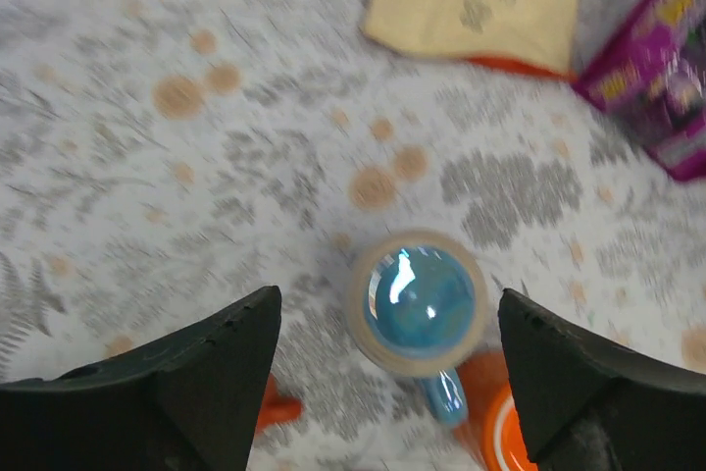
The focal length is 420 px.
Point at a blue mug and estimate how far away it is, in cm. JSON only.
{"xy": [416, 311], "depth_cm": 22.9}
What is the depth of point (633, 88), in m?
0.349
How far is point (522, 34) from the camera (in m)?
0.392
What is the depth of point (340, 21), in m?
0.381
